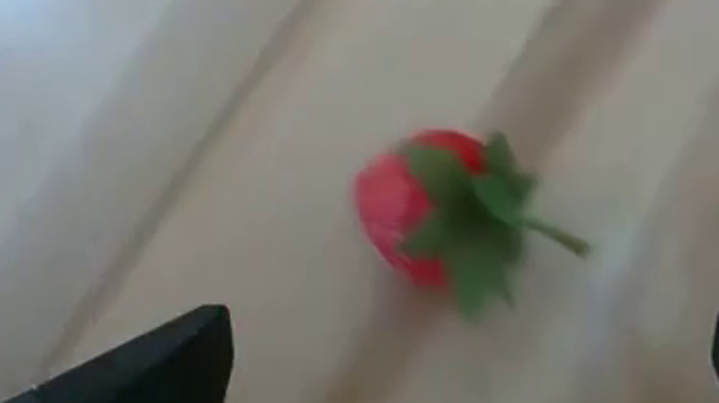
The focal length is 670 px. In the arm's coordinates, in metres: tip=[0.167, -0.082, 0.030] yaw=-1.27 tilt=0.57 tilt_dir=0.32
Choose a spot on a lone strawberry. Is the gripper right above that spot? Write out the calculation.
Lone strawberry: at (442, 216)
Going straight down, the gripper lands at: (465, 344)
Error right in the image ≈ -0.005 m
Error up in the image ≈ 0.025 m
Image right, in the arm's axes = (cos(yaw), sin(yaw)) = (cos(-1.27), sin(-1.27)) = (0.296, -0.955)
Image up, in the arm's axes = (-sin(yaw), cos(yaw)) = (0.955, 0.296)
Move = error right · image right + error up · image up = -0.005 · (0.296, -0.955) + 0.025 · (0.955, 0.296) = (0.022, 0.012) m
New position = tip + move = (0.167, -0.082) + (0.022, 0.012) = (0.189, -0.070) m
Distance to move = √(0.022² + 0.012²) = 0.025 m
Lined up (within 0.02 m)? 0.025 ≥ 0.02, so no
